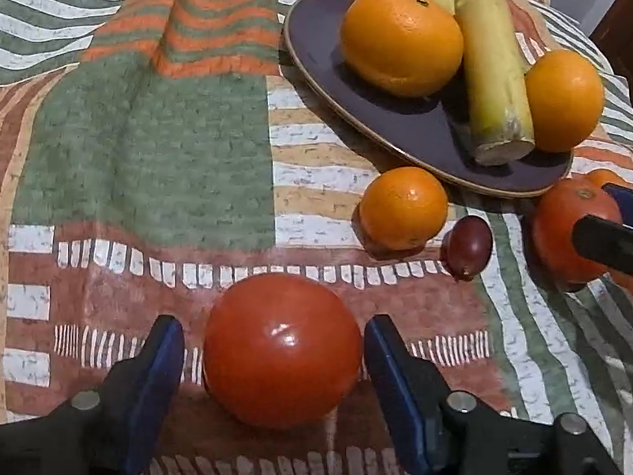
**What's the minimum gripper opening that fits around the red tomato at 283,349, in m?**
0.044

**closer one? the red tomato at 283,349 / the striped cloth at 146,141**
red tomato

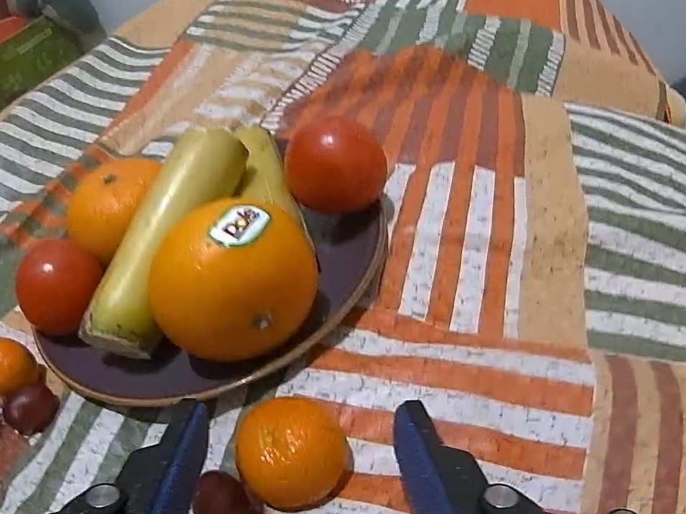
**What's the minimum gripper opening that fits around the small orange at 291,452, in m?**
0.036

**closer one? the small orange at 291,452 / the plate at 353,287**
small orange

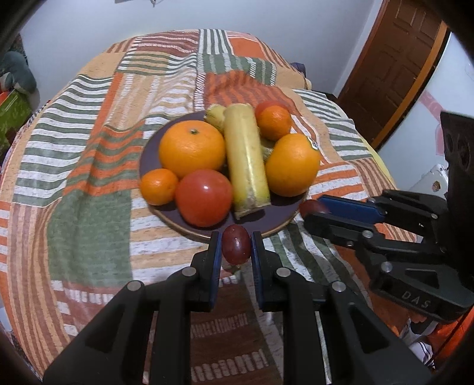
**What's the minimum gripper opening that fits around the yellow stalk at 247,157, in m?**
0.032

